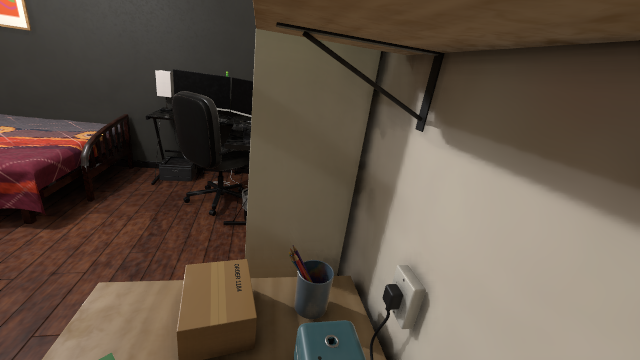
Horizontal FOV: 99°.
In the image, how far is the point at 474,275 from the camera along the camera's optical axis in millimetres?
364

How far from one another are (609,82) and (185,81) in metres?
3.291

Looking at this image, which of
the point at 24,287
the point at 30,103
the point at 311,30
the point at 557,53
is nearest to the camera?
the point at 557,53

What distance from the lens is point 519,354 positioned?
11.77 inches

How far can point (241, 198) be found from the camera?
2.956 meters

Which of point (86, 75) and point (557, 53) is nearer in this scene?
point (557, 53)

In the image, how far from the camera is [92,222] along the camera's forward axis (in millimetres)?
2213

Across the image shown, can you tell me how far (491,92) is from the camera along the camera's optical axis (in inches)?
13.92

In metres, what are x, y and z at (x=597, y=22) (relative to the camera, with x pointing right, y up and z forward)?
(0.189, 0.108, 0.189)

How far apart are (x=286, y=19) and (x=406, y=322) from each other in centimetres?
50.7

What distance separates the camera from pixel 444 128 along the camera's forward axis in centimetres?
43.8

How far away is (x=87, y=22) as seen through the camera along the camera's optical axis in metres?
2.744

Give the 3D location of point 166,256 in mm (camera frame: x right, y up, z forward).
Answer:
(-1090, -543, 1965)

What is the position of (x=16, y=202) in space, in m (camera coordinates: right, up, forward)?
(-2.134, -0.158, 1.945)

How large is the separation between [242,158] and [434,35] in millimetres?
2434

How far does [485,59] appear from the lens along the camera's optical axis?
1.201ft

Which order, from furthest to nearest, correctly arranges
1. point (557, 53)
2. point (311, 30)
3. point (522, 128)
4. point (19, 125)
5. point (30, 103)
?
point (30, 103) > point (19, 125) > point (311, 30) > point (522, 128) > point (557, 53)

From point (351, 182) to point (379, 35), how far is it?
1.435 feet

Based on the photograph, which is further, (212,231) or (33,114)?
(33,114)

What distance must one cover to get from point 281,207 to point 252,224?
92 mm

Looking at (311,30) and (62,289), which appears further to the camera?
(62,289)

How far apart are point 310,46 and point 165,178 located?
9.869 ft

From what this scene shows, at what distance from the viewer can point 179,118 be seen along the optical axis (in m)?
2.374
